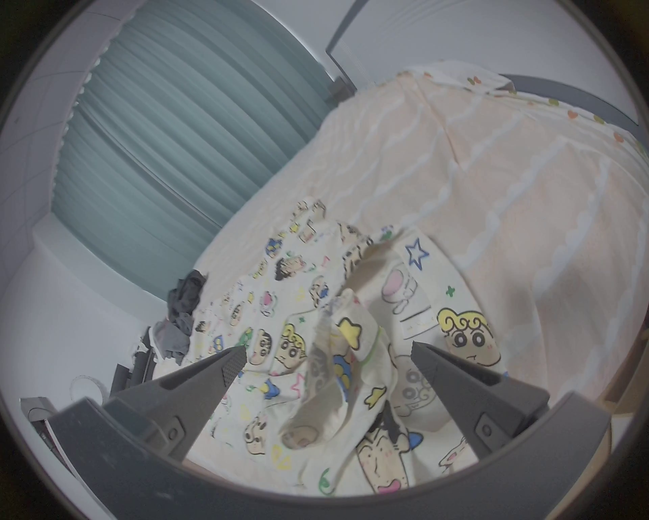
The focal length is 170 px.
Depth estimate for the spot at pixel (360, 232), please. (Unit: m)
0.234 m
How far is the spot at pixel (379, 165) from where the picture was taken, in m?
0.268 m
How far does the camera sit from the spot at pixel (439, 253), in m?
0.120 m
